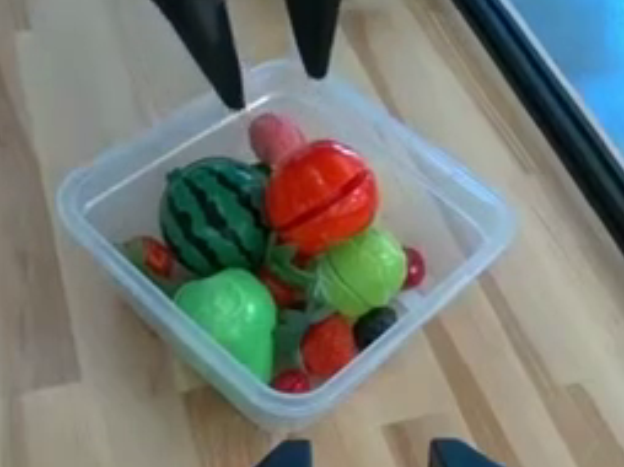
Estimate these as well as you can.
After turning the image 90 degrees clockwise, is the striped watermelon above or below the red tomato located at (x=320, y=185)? Above.
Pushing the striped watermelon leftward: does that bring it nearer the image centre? No.
